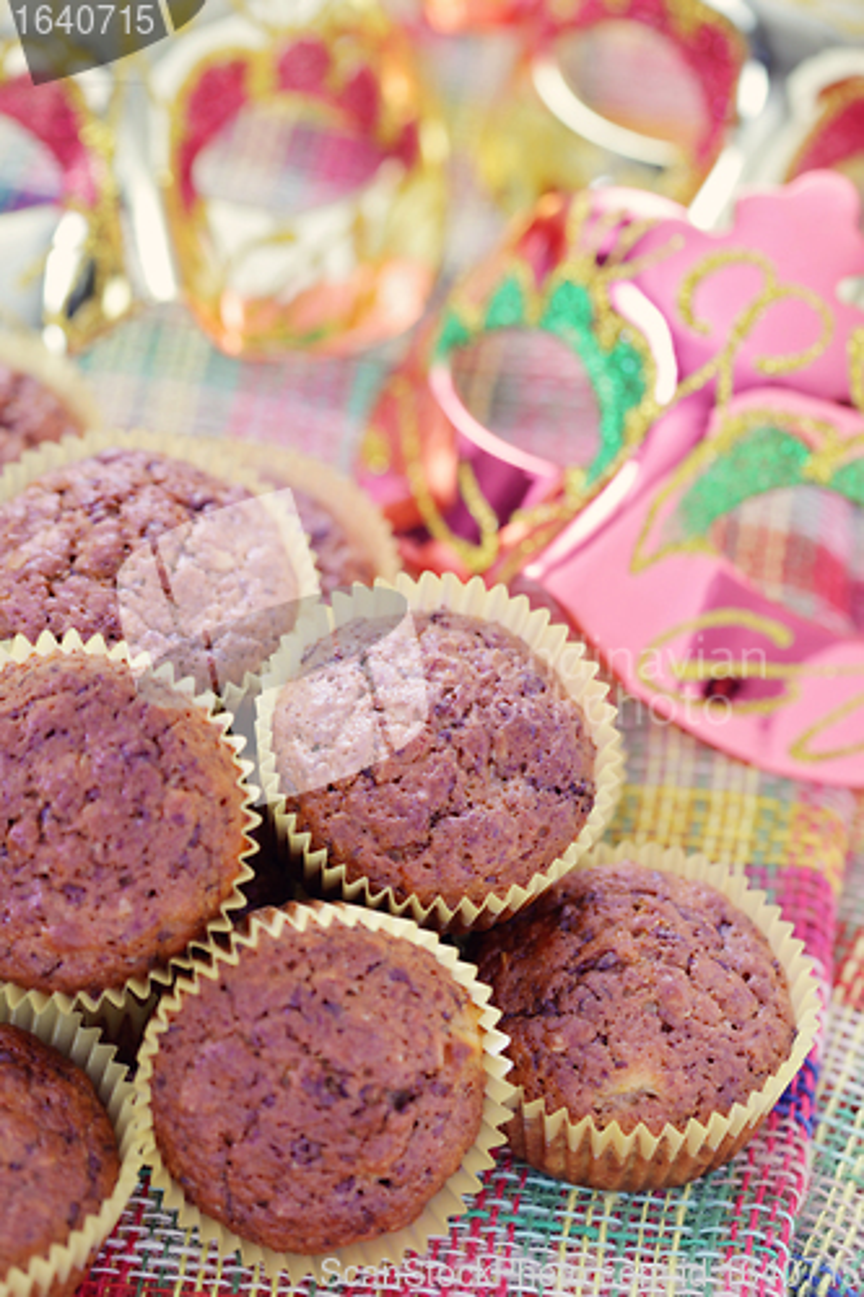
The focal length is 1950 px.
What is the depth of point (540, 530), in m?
0.471
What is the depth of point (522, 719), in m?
0.375
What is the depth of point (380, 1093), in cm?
34.6
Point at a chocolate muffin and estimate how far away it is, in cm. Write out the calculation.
Position in the image: (320, 1088)
Endpoints: (182, 1186), (460, 987)
Size in pixels = sqrt((460 - 182)^2 + (1186 - 987)^2) = 342 px
Physical size: about 6.1 cm
Distance = focal length * physical size / size in pixels = 1950 * 6.1 / 342 = 34.8 cm
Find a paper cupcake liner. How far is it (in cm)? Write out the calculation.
Position in the image: (452, 1186)
Endpoints: (310, 906), (356, 1264)
Size in pixels = sqrt((356 - 310)^2 + (1264 - 906)^2) = 361 px
Physical size: about 6.8 cm
Distance = focal length * physical size / size in pixels = 1950 * 6.8 / 361 = 36.7 cm
